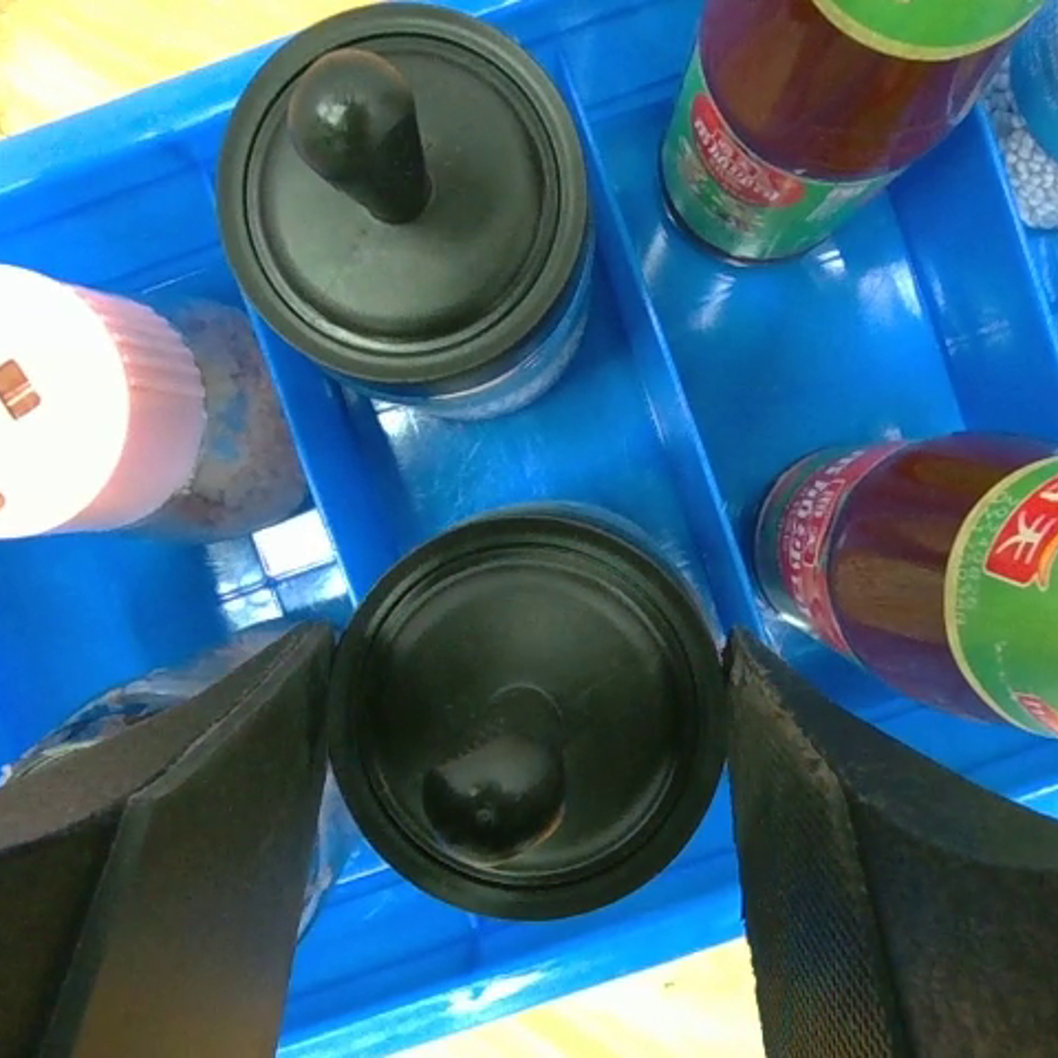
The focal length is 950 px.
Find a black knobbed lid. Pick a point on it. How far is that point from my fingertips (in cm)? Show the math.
Where the fingertips would meet: pixel (524, 647), depth ≈ 14.9 cm
Black knobbed lid: pixel (527, 688), depth ≈ 13.4 cm
Forward = object depth - fingertip depth = 13.4 - 14.9 = -1.5 cm
Right of the fingertips ≈ 0.1 cm
Down from the fingertips ≈ 0.4 cm
Total distance = sqrt(forward^2 + right^2 + down^2) = sqrt((-1.5)^2 + 0.1^2 + 0.4^2) = 1.6 cm
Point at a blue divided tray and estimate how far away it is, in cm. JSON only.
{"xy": [898, 336], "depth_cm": 26.5}
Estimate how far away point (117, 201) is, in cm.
19.9
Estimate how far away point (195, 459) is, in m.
0.191
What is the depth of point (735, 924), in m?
0.190
